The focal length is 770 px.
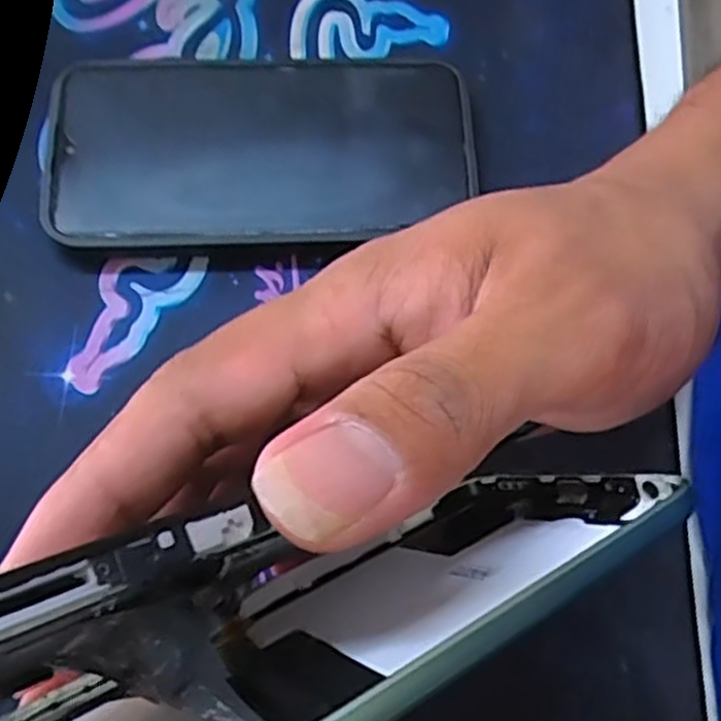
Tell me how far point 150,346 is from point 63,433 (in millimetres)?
42

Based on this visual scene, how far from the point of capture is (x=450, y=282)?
151 mm

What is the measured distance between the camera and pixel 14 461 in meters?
0.259

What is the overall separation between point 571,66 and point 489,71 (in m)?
0.035

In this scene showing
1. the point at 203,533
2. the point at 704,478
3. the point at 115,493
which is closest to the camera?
the point at 203,533

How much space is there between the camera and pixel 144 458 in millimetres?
144

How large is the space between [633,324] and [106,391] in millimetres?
190

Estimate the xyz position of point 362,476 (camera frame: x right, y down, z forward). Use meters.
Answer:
(0.000, 0.017, 0.116)

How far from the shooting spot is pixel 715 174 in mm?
185

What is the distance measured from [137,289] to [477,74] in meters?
0.163

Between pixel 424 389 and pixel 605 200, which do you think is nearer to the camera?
pixel 424 389

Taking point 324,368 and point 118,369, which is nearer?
point 324,368

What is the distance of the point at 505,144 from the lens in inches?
11.92

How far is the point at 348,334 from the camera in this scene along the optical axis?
152 mm

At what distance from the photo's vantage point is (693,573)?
26.0 cm

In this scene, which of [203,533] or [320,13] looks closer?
[203,533]

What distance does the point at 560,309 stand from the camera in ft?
0.439

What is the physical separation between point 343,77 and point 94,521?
0.700 ft

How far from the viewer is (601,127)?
308 mm

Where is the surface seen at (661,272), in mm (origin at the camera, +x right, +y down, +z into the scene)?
(58, -17, 147)

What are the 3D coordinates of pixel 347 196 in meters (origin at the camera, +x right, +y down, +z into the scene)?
(-0.005, -0.062, 0.288)

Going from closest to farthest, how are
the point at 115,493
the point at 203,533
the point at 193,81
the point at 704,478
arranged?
1. the point at 203,533
2. the point at 115,493
3. the point at 704,478
4. the point at 193,81

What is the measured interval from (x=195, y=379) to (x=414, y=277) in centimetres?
4.7
